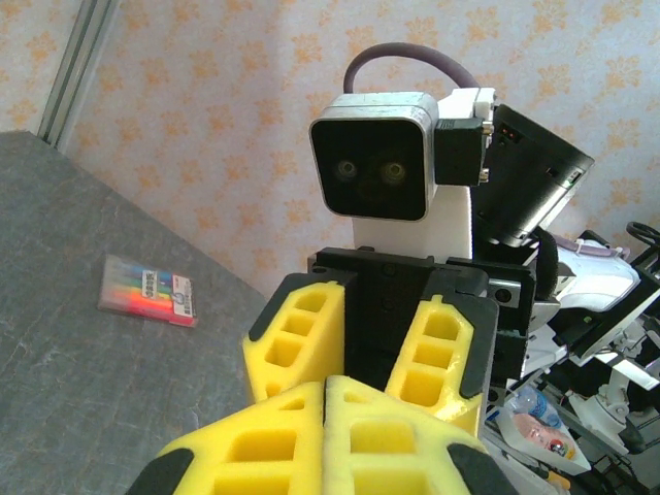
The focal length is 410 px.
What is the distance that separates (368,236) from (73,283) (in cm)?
50.6

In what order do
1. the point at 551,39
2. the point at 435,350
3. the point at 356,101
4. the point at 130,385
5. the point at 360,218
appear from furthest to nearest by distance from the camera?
the point at 551,39, the point at 130,385, the point at 360,218, the point at 356,101, the point at 435,350

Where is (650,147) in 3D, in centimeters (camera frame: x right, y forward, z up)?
(52.0, 64.3, 16.1)

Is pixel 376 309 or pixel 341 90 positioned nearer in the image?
pixel 376 309

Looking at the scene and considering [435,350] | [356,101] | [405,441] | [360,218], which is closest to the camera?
[405,441]

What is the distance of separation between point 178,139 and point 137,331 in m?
0.39

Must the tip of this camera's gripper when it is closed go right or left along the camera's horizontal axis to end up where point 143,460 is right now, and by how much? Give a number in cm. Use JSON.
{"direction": "left", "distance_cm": 19.0}

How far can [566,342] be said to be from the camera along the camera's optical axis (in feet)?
1.46

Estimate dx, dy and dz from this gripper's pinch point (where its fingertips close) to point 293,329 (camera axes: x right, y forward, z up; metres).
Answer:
(-0.012, 0.051, 0.006)

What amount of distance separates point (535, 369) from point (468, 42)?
497mm

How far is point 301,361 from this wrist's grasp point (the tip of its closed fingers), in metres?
0.03

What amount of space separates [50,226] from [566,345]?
704 mm

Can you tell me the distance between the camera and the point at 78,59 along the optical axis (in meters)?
0.72

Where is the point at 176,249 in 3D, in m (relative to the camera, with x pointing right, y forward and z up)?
(-0.268, 0.733, -0.001)

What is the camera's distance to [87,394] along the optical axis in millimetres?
437

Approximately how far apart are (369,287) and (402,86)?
589mm

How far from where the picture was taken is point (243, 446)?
7.1 cm

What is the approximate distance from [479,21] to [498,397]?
2.090 ft

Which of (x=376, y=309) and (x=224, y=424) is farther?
(x=376, y=309)

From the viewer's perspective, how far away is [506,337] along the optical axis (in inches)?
6.40

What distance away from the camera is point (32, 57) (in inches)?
26.24

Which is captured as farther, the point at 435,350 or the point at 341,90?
the point at 341,90

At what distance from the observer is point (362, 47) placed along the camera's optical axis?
0.66 meters

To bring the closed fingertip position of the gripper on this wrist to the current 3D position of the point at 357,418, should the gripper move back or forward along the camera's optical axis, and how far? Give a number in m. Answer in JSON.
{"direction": "back", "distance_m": 0.022}

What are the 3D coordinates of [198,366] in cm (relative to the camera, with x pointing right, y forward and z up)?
(-17.4, 55.6, -16.3)

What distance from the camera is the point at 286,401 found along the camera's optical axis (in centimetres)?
7.9

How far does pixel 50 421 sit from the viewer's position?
396mm
